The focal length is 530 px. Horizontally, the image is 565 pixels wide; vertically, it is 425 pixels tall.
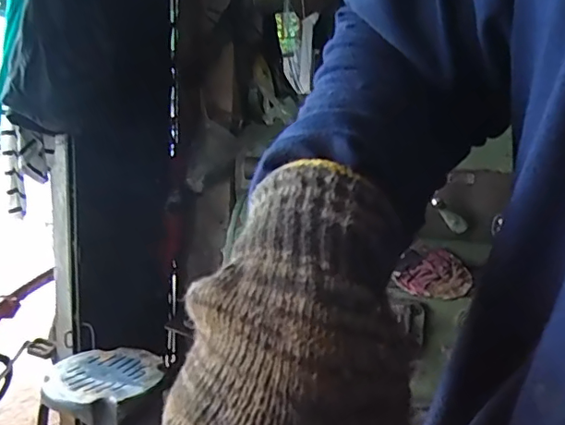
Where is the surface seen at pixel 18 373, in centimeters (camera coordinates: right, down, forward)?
(-101.9, 62.3, 204.7)

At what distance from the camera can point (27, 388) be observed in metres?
2.213

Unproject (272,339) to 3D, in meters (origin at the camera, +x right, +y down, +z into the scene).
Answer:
(-0.003, 0.042, 0.175)

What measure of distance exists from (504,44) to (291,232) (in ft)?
0.460

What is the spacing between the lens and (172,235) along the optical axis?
2105 mm

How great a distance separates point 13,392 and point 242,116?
1493 mm

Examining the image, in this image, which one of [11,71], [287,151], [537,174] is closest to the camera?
[537,174]

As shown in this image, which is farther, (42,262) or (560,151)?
(42,262)

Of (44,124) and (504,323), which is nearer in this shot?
(504,323)

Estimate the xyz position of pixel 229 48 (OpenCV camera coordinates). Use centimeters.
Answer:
(-21.1, -65.1, 210.6)

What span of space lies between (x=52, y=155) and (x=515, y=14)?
1.415 m

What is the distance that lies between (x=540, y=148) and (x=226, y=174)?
1.673 meters

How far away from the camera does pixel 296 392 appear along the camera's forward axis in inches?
6.53

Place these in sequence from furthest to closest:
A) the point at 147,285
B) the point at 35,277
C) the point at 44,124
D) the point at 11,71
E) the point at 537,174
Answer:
the point at 147,285, the point at 35,277, the point at 44,124, the point at 11,71, the point at 537,174

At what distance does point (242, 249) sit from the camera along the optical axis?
0.691ft

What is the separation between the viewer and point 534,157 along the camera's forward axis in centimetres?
18.7

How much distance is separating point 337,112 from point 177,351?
216.4cm

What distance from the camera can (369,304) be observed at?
0.183 m

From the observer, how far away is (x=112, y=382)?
4.568ft

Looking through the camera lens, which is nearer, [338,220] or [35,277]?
[338,220]

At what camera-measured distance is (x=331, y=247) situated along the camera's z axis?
0.624ft

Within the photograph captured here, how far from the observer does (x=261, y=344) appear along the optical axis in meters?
0.176

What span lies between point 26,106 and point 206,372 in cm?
144.3
